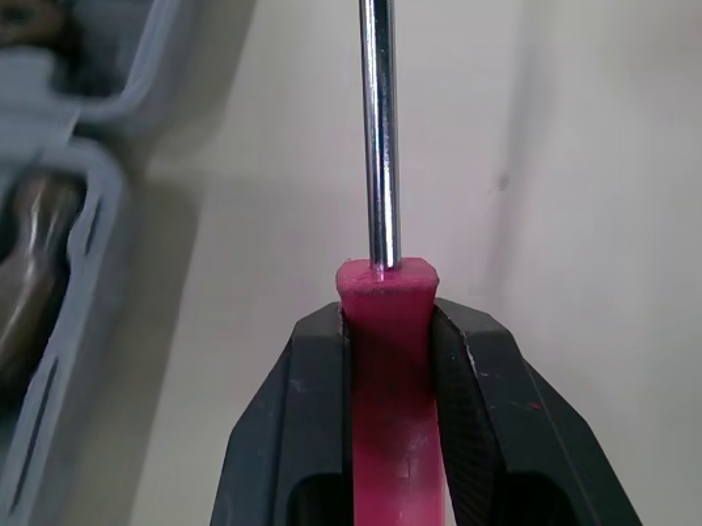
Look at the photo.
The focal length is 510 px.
Operator: Is the spot at 187,130 farther from the camera than the spot at 373,9?
(A) Yes
(B) No
Robot: (A)
Operator: Compare the depth of the spot at 553,117 and the spot at 30,463; which is closer to the camera?
(A) the spot at 30,463
(B) the spot at 553,117
Robot: (A)
Operator: distance the spot at 187,130 and the spot at 30,463
(A) 6.3 inches
(B) 3.8 inches
Robot: (B)
Operator: In this photo, does the spot at 406,276 lie less than 7 inches from the point the shot was taken from?
(A) Yes
(B) No
Robot: (A)
